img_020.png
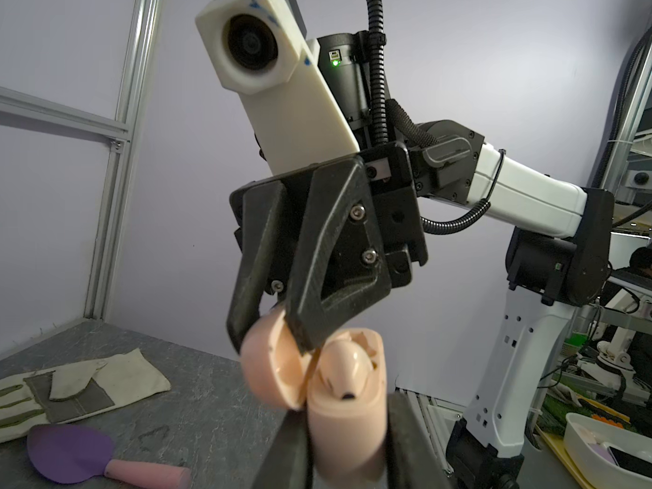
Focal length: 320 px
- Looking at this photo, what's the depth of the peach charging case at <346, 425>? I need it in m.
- Close to 0.075 m.
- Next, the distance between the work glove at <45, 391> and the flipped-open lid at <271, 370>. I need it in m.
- The distance is about 0.605 m.
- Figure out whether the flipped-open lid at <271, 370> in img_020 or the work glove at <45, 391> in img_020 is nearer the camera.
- The flipped-open lid, by the look of it.
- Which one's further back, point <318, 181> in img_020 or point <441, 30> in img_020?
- It would be point <441, 30> in img_020.
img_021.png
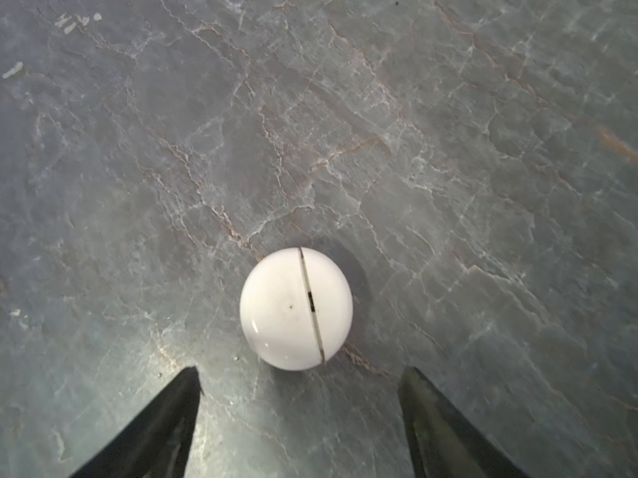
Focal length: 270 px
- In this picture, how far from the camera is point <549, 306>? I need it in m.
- Approximately 0.132 m.
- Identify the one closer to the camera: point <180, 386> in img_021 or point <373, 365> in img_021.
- Point <180, 386> in img_021 is nearer.
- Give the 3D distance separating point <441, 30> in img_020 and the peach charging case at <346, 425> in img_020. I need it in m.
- ~0.780 m
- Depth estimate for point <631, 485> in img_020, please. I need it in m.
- It's roughly 0.546 m from the lens.
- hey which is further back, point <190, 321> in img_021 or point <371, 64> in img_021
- Point <371, 64> in img_021 sits farther back.
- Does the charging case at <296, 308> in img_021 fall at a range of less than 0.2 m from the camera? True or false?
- true
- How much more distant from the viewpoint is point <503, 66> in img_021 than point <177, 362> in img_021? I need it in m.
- Point <503, 66> in img_021 is farther by 0.025 m.
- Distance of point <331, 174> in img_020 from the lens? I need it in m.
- Around 0.137 m.
